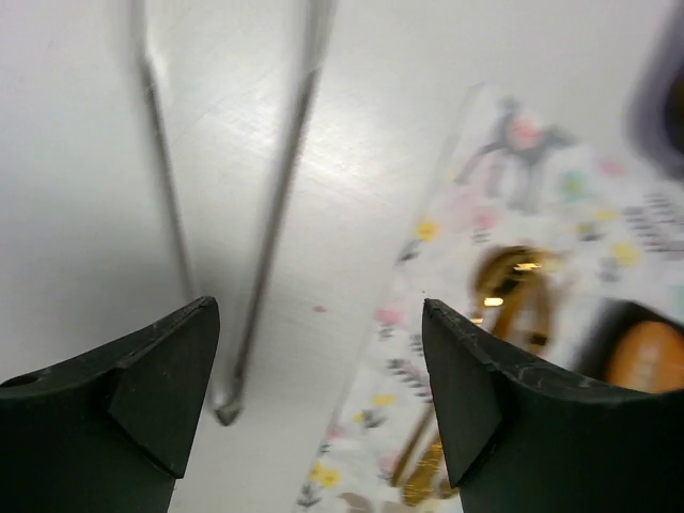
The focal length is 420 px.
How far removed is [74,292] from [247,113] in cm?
14.7

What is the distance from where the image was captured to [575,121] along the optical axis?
1.029 ft

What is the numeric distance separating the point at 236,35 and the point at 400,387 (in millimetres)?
259

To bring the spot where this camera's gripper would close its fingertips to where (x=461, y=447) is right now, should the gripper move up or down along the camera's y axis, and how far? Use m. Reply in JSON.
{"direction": "down", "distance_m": 0.030}

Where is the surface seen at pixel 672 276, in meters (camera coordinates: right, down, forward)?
(0.301, 0.014, 0.368)

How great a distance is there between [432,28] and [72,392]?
0.29 m

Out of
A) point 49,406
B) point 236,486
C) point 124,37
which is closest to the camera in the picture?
point 49,406

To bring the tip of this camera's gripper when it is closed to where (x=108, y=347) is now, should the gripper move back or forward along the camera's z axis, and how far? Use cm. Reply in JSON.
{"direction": "back", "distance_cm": 5.3}

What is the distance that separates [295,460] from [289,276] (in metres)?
0.14

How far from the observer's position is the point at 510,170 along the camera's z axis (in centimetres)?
30.6

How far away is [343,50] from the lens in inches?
10.23

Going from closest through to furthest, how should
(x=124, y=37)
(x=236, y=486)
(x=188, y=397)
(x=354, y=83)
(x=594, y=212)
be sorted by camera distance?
(x=188, y=397), (x=124, y=37), (x=354, y=83), (x=236, y=486), (x=594, y=212)

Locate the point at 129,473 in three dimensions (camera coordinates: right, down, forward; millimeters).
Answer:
(-43, 45, 87)

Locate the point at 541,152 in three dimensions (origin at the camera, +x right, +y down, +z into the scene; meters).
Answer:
(0.154, -0.081, 0.310)

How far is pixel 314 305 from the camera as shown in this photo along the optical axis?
0.28 meters

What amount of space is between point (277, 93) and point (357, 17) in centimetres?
7.0

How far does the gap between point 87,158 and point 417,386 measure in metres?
0.27

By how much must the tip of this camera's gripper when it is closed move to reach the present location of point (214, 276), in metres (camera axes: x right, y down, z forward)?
(-0.070, -0.007, 0.114)

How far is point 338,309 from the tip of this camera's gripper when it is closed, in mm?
141

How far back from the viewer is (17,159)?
225mm

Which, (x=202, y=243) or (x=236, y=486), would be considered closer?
(x=202, y=243)

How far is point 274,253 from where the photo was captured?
27.1 centimetres

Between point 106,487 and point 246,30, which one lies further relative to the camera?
point 246,30

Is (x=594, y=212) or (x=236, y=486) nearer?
(x=236, y=486)

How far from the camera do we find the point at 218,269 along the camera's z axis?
0.864 ft

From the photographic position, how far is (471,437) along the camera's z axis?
0.10 metres

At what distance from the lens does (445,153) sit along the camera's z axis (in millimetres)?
290
